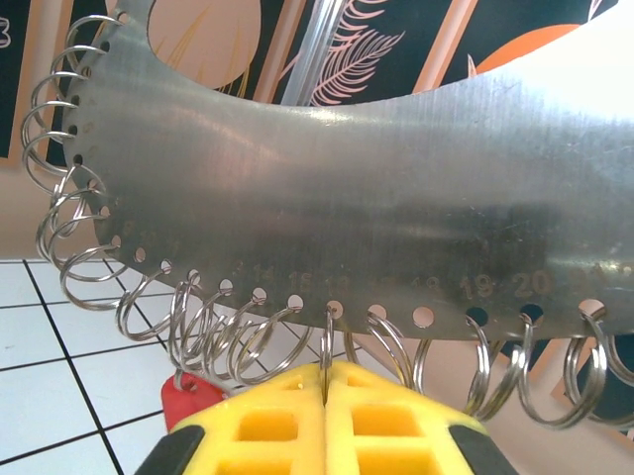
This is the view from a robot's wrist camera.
- Looking at this photo, is the surface at 125,33 or the surface at 462,358 farther from where the picture was taken?
- the surface at 462,358
- Looking at this photo, is the surface at 75,314 or the surface at 450,105 farther from where the picture was taken?
- the surface at 75,314
- Looking at this photo, is the surface at 400,90 or the surface at 621,112 farther from where the picture was taken?
- the surface at 400,90
- How far away does the surface at 517,223 sit from the point where this was shot?
- 7.7 cm
- How far from the surface at 400,90 is the surface at 75,314?
- 58.2 cm
- distance from the surface at 517,223 to the surface at 125,33?
- 11.6 cm
